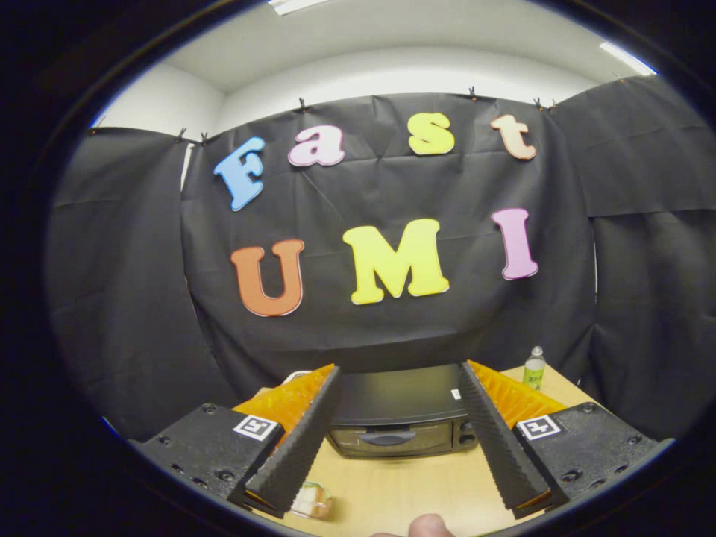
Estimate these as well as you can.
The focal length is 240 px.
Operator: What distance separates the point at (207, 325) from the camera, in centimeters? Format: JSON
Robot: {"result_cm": 91.4}
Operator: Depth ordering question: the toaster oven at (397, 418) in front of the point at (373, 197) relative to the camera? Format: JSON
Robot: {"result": true}
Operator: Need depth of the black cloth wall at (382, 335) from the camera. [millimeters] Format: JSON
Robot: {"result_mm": 817}
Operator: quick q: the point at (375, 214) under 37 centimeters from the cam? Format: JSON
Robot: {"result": false}
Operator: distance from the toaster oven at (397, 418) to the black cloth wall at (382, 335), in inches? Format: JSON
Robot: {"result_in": 17.7}
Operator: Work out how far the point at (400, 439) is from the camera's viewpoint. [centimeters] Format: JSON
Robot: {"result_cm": 32.9}
